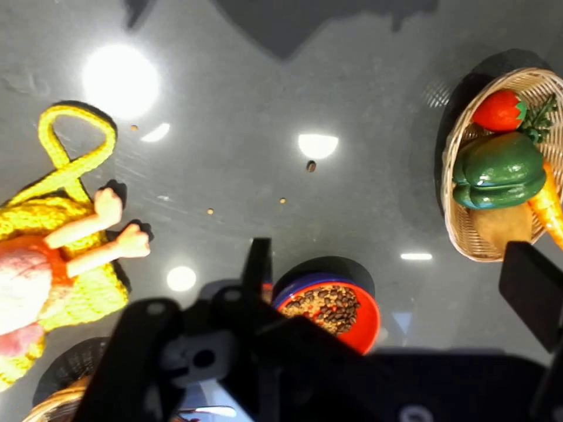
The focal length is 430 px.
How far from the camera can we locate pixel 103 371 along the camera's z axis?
8.9 centimetres

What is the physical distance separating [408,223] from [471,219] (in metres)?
0.07

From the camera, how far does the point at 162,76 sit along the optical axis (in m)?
0.40

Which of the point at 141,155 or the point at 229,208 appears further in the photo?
the point at 229,208

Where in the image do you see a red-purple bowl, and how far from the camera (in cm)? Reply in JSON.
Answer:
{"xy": [366, 319], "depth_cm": 54.2}

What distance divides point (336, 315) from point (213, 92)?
1.030 ft

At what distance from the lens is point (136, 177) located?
0.43 metres

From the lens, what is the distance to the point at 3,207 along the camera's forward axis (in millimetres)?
419

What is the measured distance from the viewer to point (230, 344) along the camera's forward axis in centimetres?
11.3

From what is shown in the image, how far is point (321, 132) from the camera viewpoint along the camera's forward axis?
451mm

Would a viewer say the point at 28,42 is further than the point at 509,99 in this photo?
No

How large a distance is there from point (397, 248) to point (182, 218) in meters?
0.27

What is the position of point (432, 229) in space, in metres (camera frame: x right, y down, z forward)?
(0.194, 0.024, 0.539)

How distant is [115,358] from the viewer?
0.09 metres

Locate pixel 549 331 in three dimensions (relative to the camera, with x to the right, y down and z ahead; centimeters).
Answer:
(8.2, 3.7, 12.6)

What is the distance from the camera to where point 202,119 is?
420 mm

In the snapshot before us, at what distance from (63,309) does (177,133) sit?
21.5 cm

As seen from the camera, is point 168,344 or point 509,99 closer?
point 168,344
